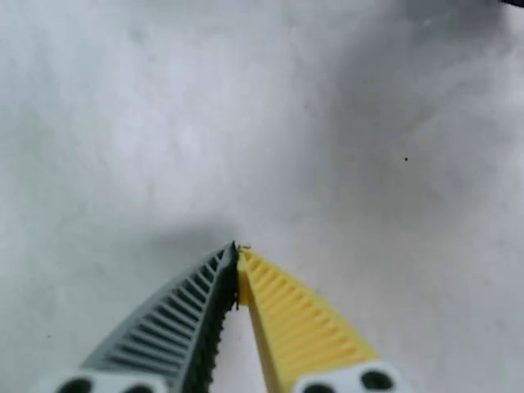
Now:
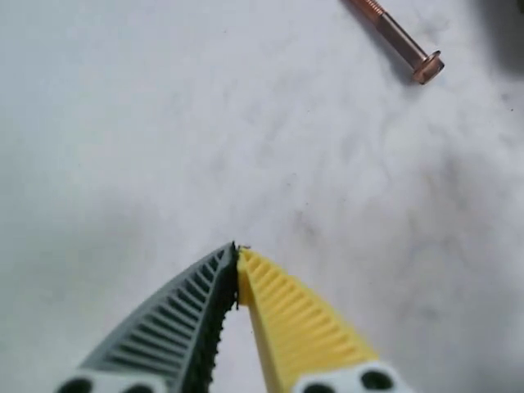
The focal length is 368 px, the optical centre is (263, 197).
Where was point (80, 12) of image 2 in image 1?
out of view
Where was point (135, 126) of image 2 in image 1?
out of view
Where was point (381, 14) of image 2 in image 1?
out of view
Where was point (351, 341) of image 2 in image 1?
on the gripper
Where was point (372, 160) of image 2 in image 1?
out of view
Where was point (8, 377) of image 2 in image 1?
[33, 131]
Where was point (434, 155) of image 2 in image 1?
out of view
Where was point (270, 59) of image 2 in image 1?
out of view
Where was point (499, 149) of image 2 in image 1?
out of view
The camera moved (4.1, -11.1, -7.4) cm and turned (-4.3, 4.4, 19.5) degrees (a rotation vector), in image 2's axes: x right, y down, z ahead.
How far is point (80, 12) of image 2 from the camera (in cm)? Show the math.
Match in image 1: out of view, so can't triangulate
Depth by eye ≈ 22.7 cm
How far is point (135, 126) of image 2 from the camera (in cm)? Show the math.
Match in image 1: out of view, so can't triangulate
Depth by eye ≈ 22.3 cm
